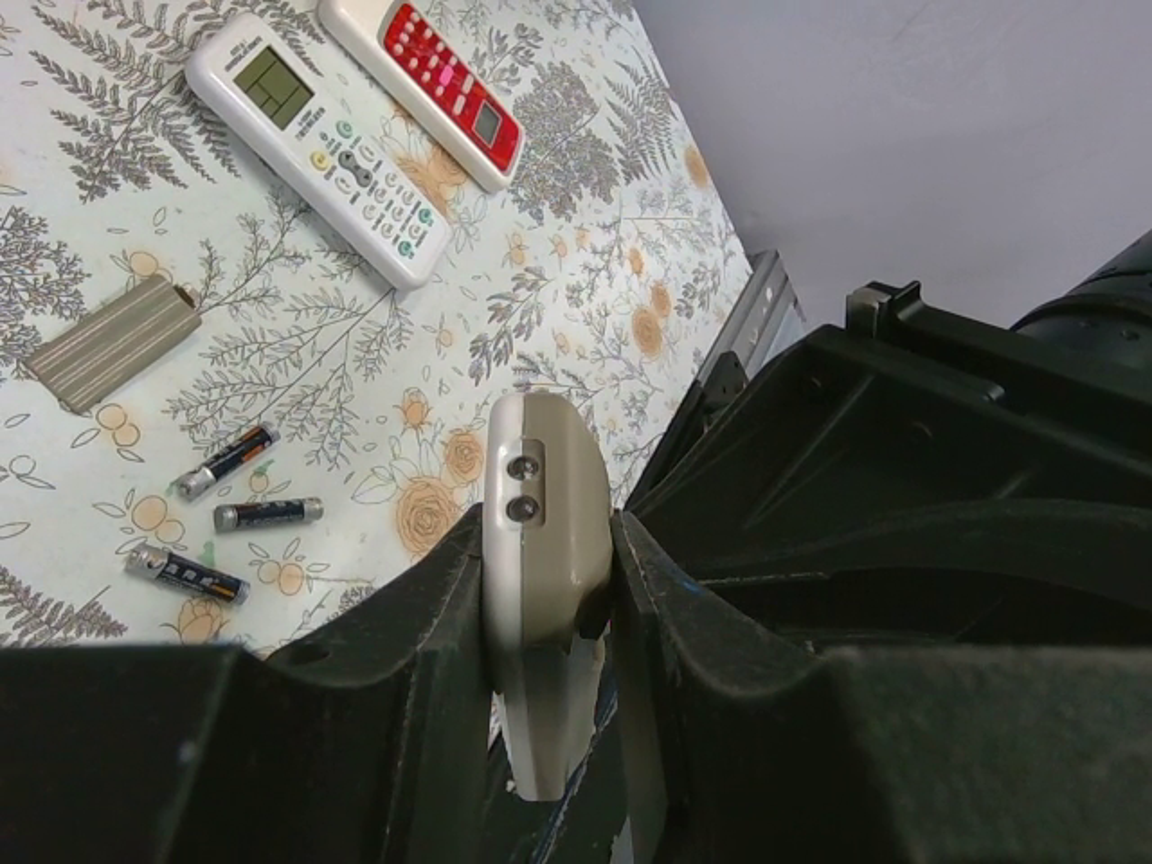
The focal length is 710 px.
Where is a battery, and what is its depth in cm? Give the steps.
Pixel: (153, 562)
Opposite edges: (127, 555), (246, 591)
Size in pixels = sqrt((246 - 127)^2 + (591 - 555)^2) = 124 px
Real size: about 4.3 cm
Depth = focal length * real size / size in pixels = 710 * 4.3 / 124 = 24.6 cm
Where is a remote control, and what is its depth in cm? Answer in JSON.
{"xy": [245, 72], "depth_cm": 28.8}
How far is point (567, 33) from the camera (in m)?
0.524
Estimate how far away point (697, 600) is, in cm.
9.3
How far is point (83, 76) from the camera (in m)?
0.260
